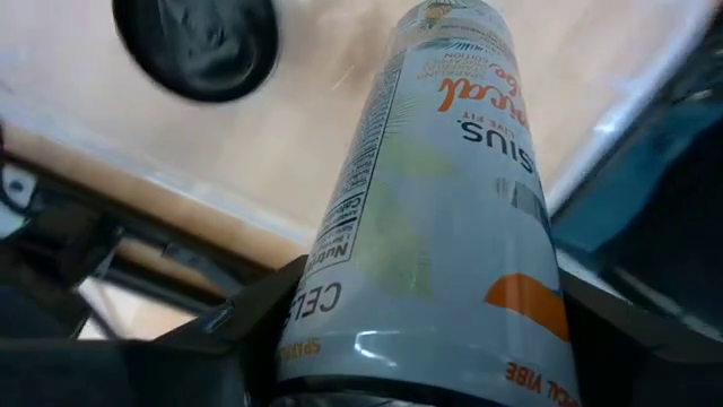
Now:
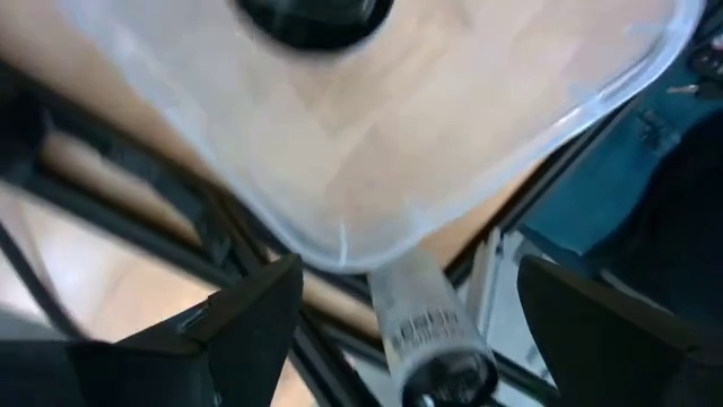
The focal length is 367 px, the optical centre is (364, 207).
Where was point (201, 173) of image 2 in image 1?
[238, 251]
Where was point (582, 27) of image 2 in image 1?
[555, 105]
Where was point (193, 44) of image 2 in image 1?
[224, 158]
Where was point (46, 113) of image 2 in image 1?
[121, 228]
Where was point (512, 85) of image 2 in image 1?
hidden
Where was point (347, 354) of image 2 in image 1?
hidden
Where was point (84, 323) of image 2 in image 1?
hidden
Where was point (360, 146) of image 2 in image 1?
hidden
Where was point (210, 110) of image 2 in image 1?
[241, 204]
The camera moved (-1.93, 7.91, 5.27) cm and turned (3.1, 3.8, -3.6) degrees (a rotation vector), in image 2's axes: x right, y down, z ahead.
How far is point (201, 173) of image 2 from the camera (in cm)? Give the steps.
In image 1: (238, 251)
Lens distortion: small
Corrected for the turn = (238, 251) rotated by (-3.1, -3.8, 3.6) degrees = (206, 264)
Parallax in y = 264 - 173 = 91 px
Pixels from centre = 264 - 207 = 57 px
Depth = (focal length · move down - pixels from centre · move ahead) / parallax = (367 · 7.91 - 57 · 5.27) / 91 = (2902.97 - 300.39) / 91 = 2602.58 / 91 = 28.6 cm
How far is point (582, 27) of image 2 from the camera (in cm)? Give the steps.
In image 1: (555, 105)
Lens distortion: small
Corrected for the turn = (555, 105) rotated by (-3.1, -3.8, 3.6) degrees = (528, 140)
Parallax in y = 140 - 27 = 113 px
Pixels from centre = 140 - 207 = -67 px
Depth = (focal length · move down - pixels from centre · move ahead) / parallax = (367 · 7.91 - (-67) · 5.27) / 113 = (2902.97 - (-353.09)) / 113 = 3256.06 / 113 = 28.8 cm
